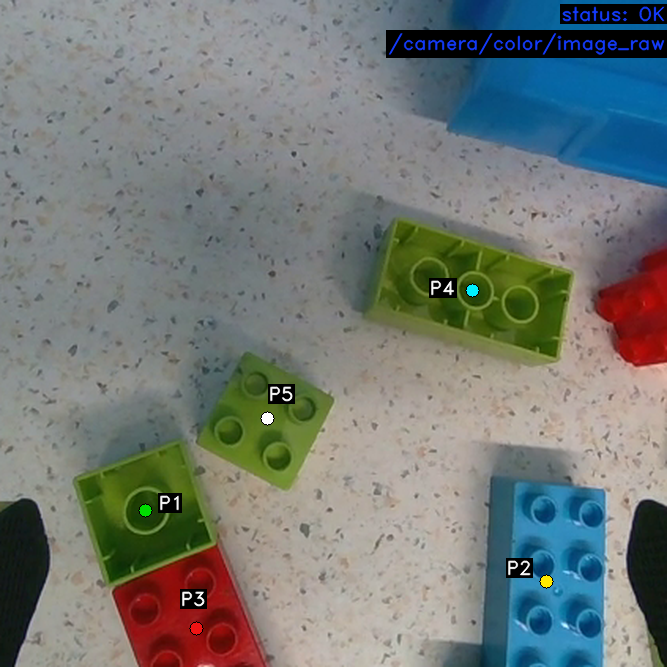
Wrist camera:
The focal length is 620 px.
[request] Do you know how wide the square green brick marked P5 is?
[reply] Approximately 0.03 meters
